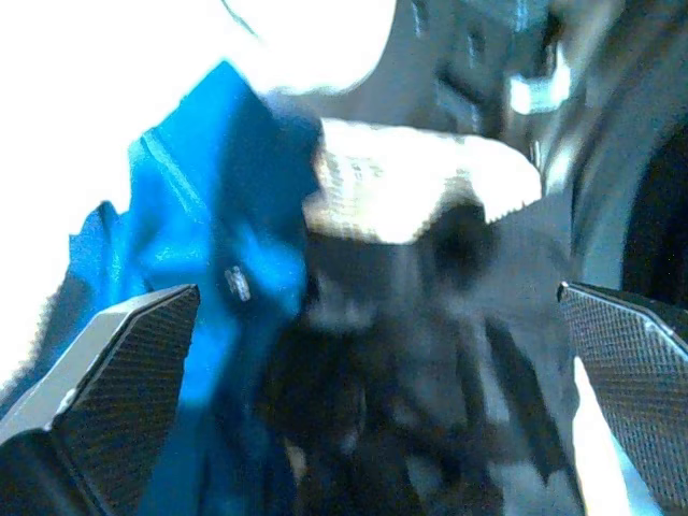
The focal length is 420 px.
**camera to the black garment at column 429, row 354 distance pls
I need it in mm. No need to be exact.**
205 mm

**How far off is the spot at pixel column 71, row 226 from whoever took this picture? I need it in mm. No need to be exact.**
237 mm

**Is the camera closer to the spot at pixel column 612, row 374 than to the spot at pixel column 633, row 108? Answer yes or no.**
Yes

